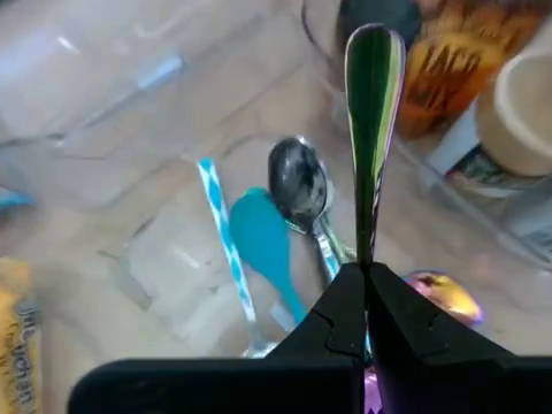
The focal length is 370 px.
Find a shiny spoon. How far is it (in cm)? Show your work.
Pixel: (300, 183)
Endpoints: (288, 221), (333, 196)
Span in the image = sqrt((333 - 288)**2 + (221 - 196)**2) = 51 px
True span ~ 3.8 cm
Depth = focal length * true span / span in the image = 370 * 3.8 / 51 = 27.6 cm
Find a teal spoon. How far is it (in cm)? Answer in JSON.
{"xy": [259, 230], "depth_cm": 26.4}
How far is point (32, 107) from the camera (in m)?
0.280
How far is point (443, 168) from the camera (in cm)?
26.2
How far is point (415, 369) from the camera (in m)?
0.062
